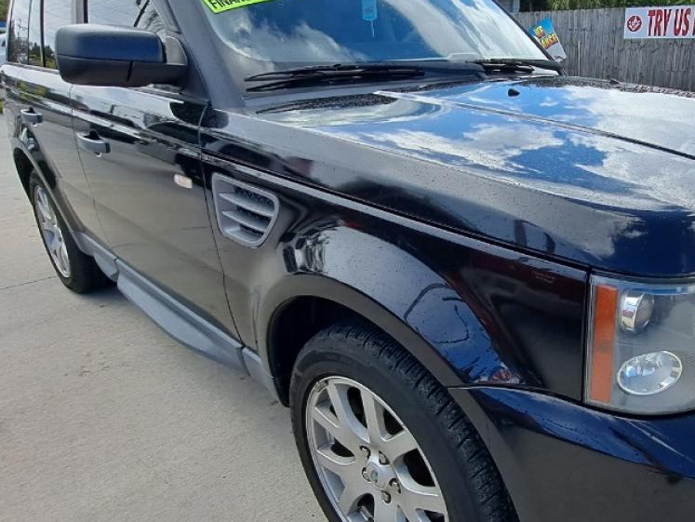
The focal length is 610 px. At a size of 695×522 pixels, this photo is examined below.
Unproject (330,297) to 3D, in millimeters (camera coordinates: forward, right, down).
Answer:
(1534, -33, 90)

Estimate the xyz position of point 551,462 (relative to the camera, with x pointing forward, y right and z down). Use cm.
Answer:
(113, 39, 39)

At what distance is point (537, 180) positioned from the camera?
1155 mm

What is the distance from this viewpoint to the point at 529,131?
56.7 inches

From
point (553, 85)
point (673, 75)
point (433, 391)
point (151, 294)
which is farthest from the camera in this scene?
point (673, 75)

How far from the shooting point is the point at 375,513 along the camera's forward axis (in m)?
1.67

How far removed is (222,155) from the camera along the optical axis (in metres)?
1.87

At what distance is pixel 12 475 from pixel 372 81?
74.9 inches

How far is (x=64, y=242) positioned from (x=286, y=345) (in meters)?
2.49

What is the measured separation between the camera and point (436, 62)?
220cm

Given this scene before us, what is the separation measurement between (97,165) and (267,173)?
1.40 metres

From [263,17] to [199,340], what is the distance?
3.76 ft

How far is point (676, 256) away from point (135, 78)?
5.04 ft

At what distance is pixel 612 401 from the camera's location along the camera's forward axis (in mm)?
1054

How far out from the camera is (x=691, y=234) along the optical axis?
3.23 feet

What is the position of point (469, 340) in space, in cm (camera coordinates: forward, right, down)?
(122, 25, 16)

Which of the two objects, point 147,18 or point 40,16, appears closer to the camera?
point 147,18

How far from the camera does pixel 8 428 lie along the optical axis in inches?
108

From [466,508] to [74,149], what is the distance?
2.51 m

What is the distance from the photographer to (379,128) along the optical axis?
5.10 feet

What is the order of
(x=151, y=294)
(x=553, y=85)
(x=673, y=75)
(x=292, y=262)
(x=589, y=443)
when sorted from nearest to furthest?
(x=589, y=443) → (x=292, y=262) → (x=553, y=85) → (x=151, y=294) → (x=673, y=75)

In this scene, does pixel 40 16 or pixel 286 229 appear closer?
pixel 286 229

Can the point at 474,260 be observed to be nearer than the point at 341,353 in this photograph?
Yes
